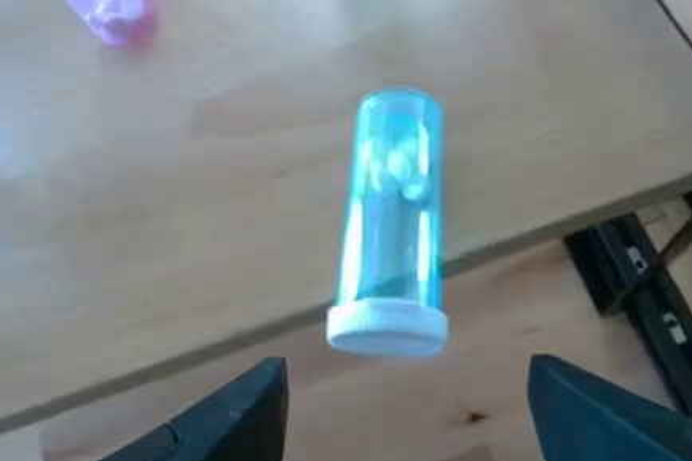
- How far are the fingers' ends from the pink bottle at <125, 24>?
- Around 161 millimetres
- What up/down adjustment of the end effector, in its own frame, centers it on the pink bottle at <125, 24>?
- 79 millimetres up
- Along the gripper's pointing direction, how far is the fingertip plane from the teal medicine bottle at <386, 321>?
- Around 6 millimetres
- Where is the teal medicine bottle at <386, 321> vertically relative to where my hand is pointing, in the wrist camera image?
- 10 millimetres up
